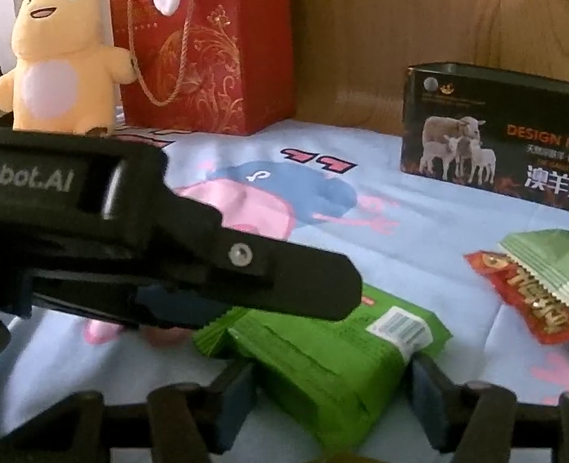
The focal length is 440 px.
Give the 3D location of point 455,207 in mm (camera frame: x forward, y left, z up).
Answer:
(276, -109, 17)

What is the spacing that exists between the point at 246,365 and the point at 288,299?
33mm

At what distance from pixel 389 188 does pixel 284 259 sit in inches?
8.68

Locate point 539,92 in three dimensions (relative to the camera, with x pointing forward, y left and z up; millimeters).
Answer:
(254, -166, 95)

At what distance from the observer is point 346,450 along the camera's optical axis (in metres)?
0.11

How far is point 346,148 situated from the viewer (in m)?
0.40

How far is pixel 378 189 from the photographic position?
1.007ft

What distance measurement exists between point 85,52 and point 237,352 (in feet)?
1.47

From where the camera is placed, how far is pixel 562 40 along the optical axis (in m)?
0.33

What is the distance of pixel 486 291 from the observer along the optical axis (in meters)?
0.19

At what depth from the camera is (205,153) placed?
0.40m

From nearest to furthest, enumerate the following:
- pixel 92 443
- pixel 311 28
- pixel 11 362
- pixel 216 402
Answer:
1. pixel 92 443
2. pixel 216 402
3. pixel 11 362
4. pixel 311 28

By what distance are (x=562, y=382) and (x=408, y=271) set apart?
0.10 meters

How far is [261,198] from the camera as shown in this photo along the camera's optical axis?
304 millimetres

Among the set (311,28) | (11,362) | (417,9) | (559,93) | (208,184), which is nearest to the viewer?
(11,362)

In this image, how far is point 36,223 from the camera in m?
0.06

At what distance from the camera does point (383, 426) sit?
12.4 cm

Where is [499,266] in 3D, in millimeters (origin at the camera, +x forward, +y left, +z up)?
(204, -105, -16)

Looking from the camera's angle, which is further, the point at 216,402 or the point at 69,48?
the point at 69,48

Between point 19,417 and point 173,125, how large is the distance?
0.41m

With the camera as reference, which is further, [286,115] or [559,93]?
[286,115]

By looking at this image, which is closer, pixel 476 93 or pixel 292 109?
pixel 476 93

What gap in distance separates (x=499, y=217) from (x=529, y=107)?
0.264 ft
